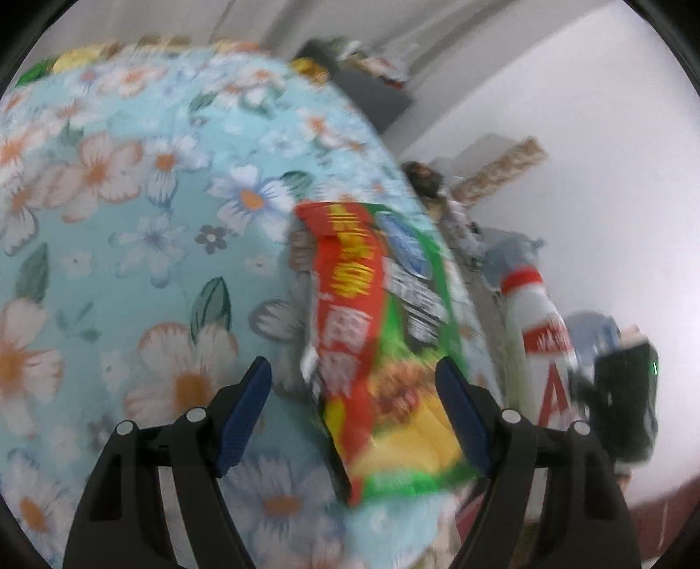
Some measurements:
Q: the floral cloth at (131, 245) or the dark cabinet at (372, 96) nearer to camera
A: the floral cloth
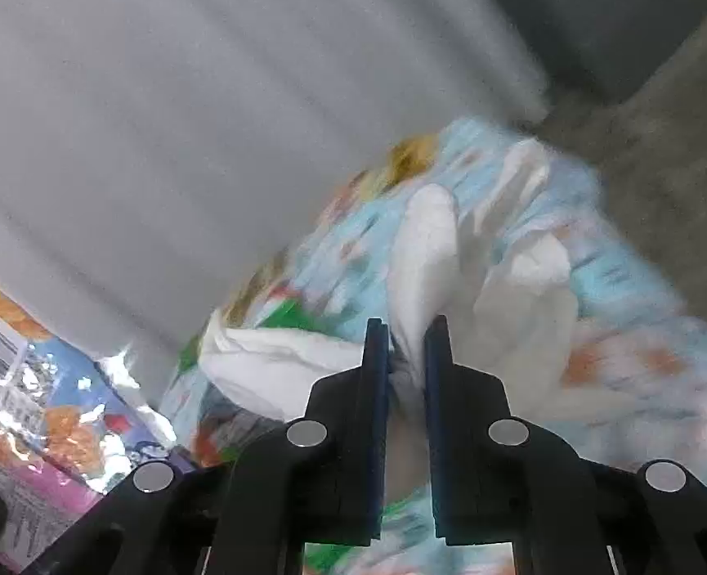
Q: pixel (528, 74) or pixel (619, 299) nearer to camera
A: pixel (619, 299)
